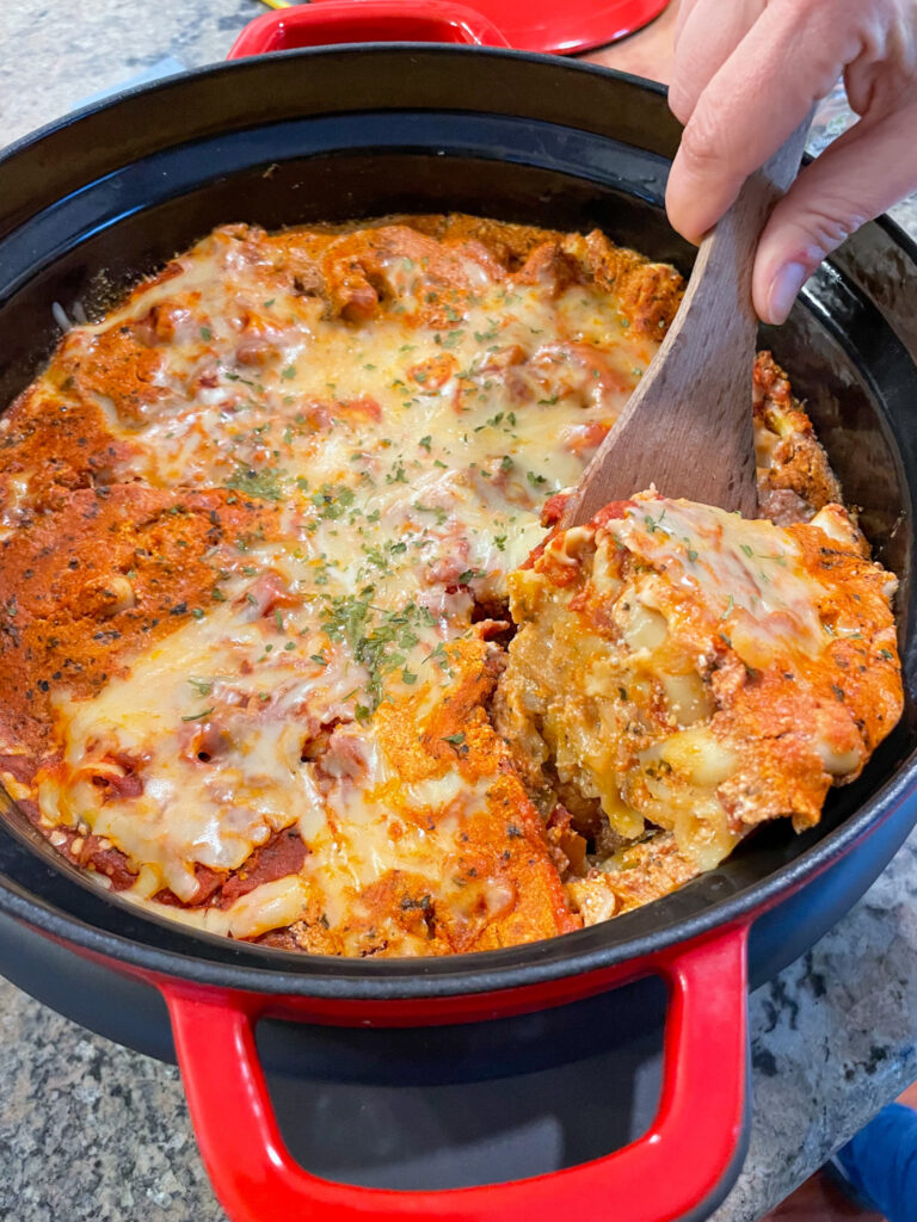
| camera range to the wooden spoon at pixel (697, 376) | 36.0 centimetres. |
